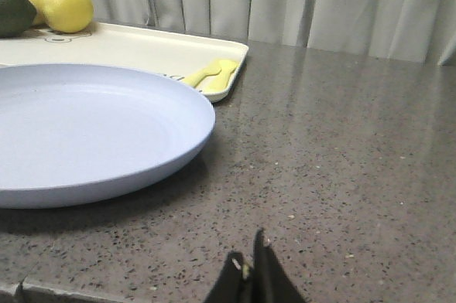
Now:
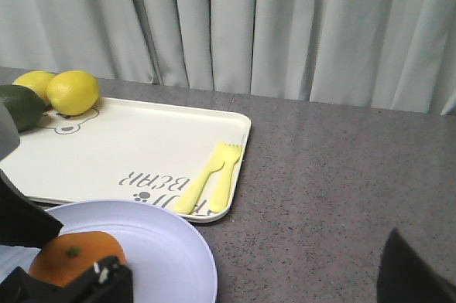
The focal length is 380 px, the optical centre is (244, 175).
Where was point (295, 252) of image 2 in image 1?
[296, 128]
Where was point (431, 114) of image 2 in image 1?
[427, 63]
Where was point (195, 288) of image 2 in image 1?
[190, 132]
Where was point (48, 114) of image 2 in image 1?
[39, 30]
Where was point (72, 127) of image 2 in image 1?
[63, 39]
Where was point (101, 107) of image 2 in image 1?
[94, 31]
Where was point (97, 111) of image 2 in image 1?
[90, 33]
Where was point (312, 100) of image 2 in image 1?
[309, 46]
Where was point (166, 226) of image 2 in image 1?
[160, 89]
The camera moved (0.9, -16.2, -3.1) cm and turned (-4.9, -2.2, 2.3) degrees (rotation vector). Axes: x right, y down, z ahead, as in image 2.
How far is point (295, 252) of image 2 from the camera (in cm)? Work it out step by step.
In image 1: (296, 128)
Lens distortion: small
With the camera's turn undone = (296, 128) rotated by (4.9, 2.2, -2.3) degrees = (309, 92)
Disparity in y = 92 - 252 = -160 px
Pixels from centre = 92 - 175 = -83 px
Depth = (focal length * move down - pixels from centre * move ahead) / disparity = (380 * (-16.2) - (-83) * (-3.1)) / (-160) = (-6156 - 257.3) / (-160) = -6413.3 / (-160) = 40.1 cm
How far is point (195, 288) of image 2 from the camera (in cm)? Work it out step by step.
In image 1: (190, 132)
Lens distortion: small
With the camera's turn undone = (190, 132) rotated by (4.9, 2.2, -2.3) degrees = (202, 101)
Disparity in y = 101 - 288 = -187 px
Pixels from centre = 101 - 175 = -74 px
Depth = (focal length * move down - pixels from centre * move ahead) / disparity = (380 * (-16.2) - (-74) * (-3.1)) / (-187) = (-6156 - 229.4) / (-187) = -6385.4 / (-187) = 34.1 cm
